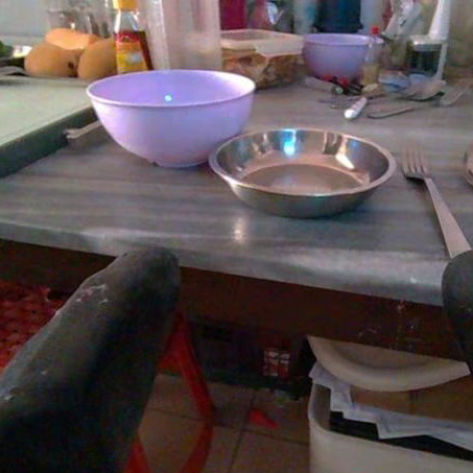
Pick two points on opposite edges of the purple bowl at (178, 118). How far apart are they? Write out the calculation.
Real size: about 12.2 cm
Endpoints: (99, 118), (247, 118)
Apparent size = 247 - 99 = 148 px
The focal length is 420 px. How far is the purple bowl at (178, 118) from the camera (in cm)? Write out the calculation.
Distance = focal length * real size / apparent size = 420 * 12.2 / 148 = 34.6 cm
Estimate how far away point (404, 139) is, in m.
0.458
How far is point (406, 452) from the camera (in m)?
0.662
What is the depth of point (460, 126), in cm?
51.1
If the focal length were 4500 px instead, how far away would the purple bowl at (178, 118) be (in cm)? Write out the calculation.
Distance = focal length * real size / apparent size = 4500 * 12.2 / 148 = 370.9 cm
